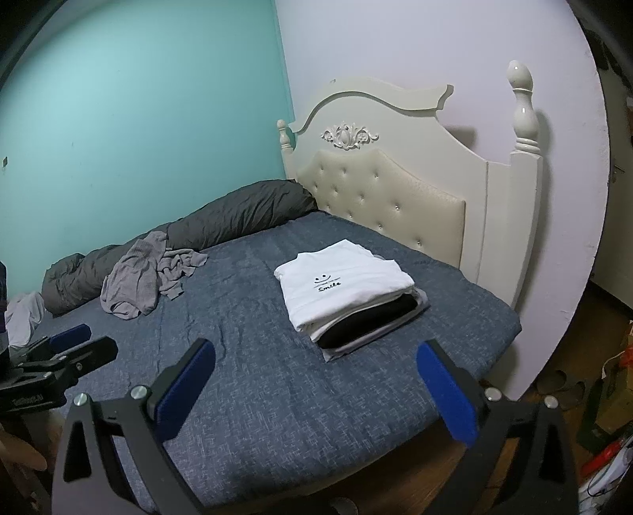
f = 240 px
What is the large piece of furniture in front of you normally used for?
It is normally used for sleeping or resting on.
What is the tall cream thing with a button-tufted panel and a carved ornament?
A bed headboard
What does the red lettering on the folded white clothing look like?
The lettering on the folded white clothing is black, not red.
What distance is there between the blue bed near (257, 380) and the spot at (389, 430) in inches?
10.9 in
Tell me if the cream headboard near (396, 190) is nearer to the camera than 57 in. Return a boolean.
true
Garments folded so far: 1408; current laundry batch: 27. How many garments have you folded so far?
1408 garments
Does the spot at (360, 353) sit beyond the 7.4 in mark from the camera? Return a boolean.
true
